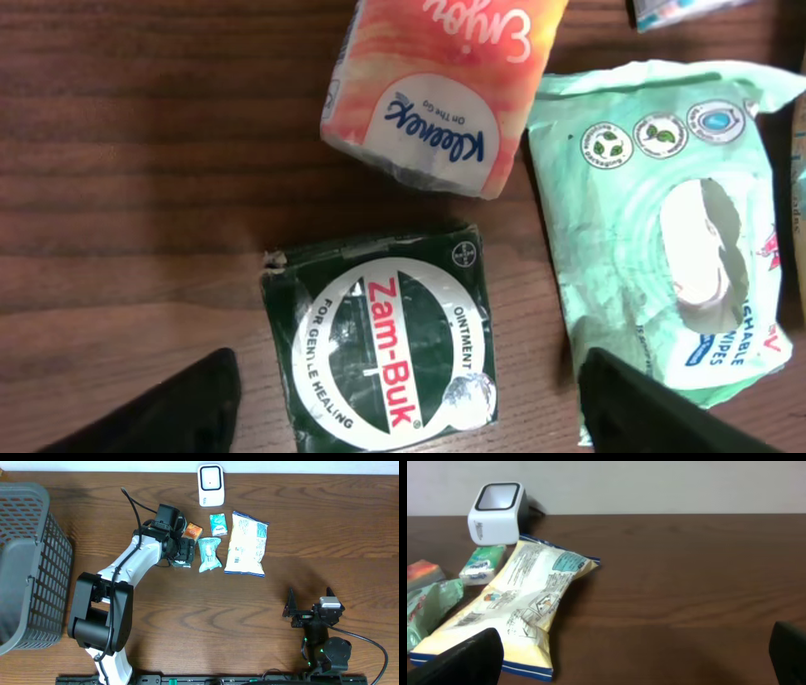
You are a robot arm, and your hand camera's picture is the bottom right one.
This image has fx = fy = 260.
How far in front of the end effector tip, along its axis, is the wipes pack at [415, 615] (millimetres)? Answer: 155mm
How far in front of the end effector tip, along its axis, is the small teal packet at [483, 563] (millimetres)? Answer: 269mm
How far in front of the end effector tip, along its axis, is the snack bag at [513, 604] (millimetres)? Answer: 170mm
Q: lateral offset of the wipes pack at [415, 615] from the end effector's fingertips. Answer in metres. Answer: Left by 0.235m
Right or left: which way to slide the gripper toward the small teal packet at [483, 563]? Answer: Left
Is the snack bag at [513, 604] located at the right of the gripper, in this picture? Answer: No
